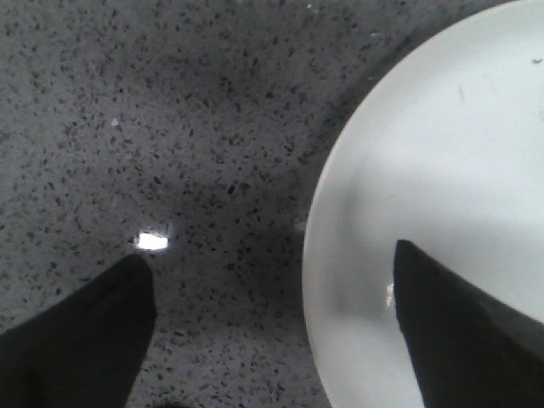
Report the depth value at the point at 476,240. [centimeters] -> About 15.5 cm.
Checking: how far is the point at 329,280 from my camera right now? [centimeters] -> I'd say 15.2 cm.
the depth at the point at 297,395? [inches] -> About 6.1 in.
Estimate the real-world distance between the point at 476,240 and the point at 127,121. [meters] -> approx 0.135 m
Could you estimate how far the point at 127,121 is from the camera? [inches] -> That's 6.0 in.
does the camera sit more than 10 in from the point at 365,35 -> no
